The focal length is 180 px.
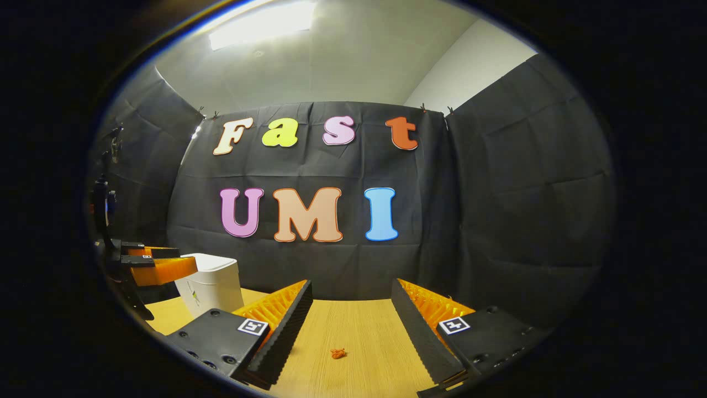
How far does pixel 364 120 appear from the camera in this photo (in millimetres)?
1028

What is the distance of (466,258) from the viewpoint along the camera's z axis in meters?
0.835

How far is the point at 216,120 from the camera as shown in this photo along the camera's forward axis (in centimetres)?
95.2

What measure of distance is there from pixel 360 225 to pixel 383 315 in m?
0.504

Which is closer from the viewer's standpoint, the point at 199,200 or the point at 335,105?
the point at 199,200

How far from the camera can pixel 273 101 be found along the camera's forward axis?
1.492m

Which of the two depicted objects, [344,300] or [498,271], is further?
[344,300]

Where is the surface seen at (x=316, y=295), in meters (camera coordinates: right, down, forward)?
(-0.170, 0.466, 0.856)

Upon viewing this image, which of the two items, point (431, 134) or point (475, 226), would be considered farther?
point (431, 134)

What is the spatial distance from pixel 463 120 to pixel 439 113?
0.279m

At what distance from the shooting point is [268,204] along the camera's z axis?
35.75 inches

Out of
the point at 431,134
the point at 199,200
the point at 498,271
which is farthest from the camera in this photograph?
the point at 431,134

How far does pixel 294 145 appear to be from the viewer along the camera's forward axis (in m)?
0.976

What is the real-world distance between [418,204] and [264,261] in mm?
898

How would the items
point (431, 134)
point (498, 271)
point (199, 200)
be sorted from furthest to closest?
point (431, 134), point (199, 200), point (498, 271)

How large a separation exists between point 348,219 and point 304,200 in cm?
25.5

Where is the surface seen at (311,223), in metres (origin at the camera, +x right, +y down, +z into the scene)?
(-0.188, 0.038, 0.899)

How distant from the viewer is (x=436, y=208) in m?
0.925

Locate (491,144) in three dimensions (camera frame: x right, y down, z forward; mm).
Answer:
(758, -435, 668)

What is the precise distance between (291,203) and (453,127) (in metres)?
1.203

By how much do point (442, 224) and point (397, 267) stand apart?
0.366 meters

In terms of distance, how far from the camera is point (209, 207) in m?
0.837

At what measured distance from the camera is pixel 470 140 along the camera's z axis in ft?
2.726
